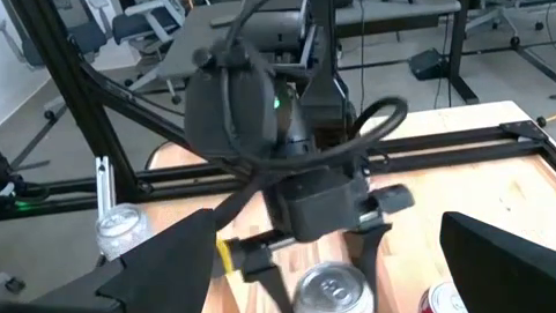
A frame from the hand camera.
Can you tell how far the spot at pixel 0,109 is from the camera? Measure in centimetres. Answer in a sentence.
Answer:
From the look of it, the spot at pixel 0,109 is 286.4 cm from the camera.
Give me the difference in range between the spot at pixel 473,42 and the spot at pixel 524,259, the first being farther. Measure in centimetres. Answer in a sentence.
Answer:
Along the optical axis, the spot at pixel 473,42 is offset behind the spot at pixel 524,259 by 296.3 cm.
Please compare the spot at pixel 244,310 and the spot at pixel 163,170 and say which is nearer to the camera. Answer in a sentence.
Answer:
Between the spot at pixel 163,170 and the spot at pixel 244,310, the nearer to the camera turns out to be the spot at pixel 244,310.
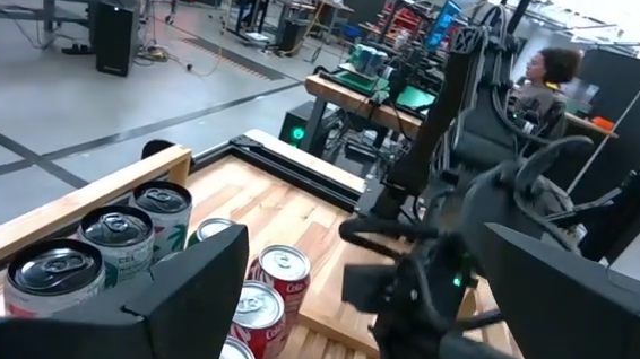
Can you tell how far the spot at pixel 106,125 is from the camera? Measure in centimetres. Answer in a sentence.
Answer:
From the look of it, the spot at pixel 106,125 is 250.2 cm from the camera.
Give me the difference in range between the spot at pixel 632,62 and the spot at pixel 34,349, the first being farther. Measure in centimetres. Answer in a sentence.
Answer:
Along the optical axis, the spot at pixel 632,62 is offset behind the spot at pixel 34,349 by 341.7 cm.
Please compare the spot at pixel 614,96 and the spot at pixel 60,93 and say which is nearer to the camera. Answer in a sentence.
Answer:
Between the spot at pixel 60,93 and the spot at pixel 614,96, the nearer to the camera turns out to be the spot at pixel 60,93.
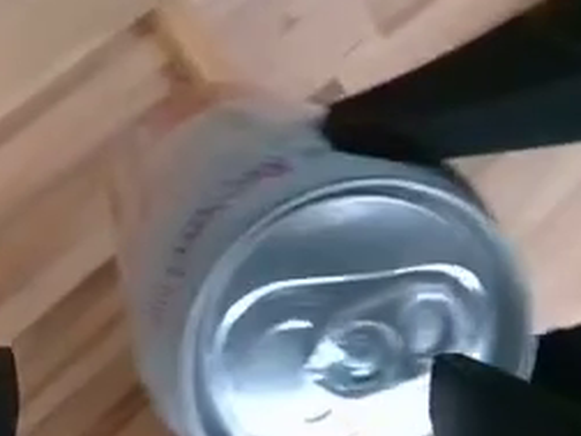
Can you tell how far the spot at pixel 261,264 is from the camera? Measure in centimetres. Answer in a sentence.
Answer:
From the look of it, the spot at pixel 261,264 is 10.9 cm from the camera.
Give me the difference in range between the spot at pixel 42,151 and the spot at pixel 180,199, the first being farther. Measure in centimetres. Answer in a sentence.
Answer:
Along the optical axis, the spot at pixel 42,151 is offset behind the spot at pixel 180,199 by 19.9 cm.
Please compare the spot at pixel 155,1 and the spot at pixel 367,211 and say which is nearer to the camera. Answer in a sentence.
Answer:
Between the spot at pixel 367,211 and the spot at pixel 155,1, the nearer to the camera turns out to be the spot at pixel 367,211.
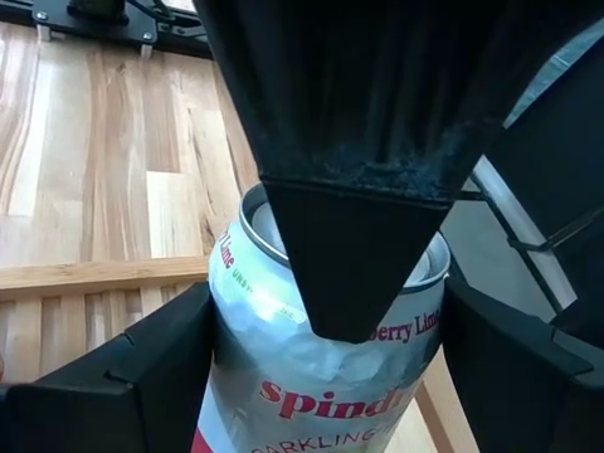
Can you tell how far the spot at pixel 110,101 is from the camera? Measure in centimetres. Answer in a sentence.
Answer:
From the look of it, the spot at pixel 110,101 is 42.0 cm from the camera.
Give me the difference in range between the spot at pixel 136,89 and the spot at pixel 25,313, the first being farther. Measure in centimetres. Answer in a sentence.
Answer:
Along the optical axis, the spot at pixel 136,89 is offset behind the spot at pixel 25,313 by 17.5 cm.
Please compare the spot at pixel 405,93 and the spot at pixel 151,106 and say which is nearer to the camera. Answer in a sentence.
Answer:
Between the spot at pixel 151,106 and the spot at pixel 405,93, the nearer to the camera turns out to be the spot at pixel 405,93.
